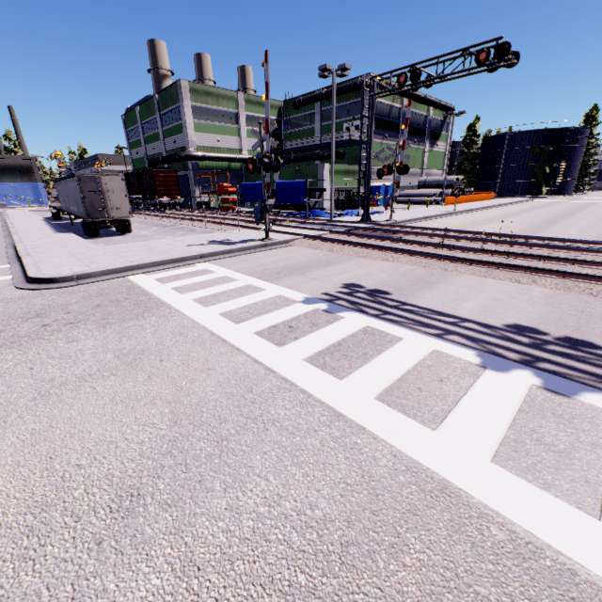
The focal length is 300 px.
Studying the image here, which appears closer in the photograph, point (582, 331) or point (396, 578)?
point (396, 578)

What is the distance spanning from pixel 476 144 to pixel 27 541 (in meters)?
84.6

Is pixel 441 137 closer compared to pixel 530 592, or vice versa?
pixel 530 592

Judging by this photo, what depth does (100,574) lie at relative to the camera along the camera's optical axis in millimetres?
2260

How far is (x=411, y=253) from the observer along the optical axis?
11695 mm

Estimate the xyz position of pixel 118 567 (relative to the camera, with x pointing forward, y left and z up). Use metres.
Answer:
(2.30, 1.40, -2.03)

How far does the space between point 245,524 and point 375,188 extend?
138 feet

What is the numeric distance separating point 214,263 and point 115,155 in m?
81.4

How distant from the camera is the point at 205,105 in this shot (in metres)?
39.0

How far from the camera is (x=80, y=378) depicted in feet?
15.2

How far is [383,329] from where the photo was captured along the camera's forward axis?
6016 mm

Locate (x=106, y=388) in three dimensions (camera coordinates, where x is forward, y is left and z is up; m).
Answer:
(4.41, 2.84, -1.27)

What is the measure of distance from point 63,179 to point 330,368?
1105 inches

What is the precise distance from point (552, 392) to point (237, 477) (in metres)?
4.24

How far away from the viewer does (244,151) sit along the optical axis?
144 feet

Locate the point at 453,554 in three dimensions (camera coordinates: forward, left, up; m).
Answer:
(2.33, -1.19, -1.97)

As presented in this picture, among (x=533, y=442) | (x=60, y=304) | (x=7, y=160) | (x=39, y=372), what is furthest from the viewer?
(x=7, y=160)

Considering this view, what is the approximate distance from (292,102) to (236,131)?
10.00 metres

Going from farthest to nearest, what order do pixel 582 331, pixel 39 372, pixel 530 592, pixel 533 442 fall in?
1. pixel 582 331
2. pixel 39 372
3. pixel 533 442
4. pixel 530 592

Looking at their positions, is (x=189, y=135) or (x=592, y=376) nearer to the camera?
(x=592, y=376)

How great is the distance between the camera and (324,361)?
16.3 feet

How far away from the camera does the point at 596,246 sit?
12.7m

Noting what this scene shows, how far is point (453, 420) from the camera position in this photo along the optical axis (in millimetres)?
3654
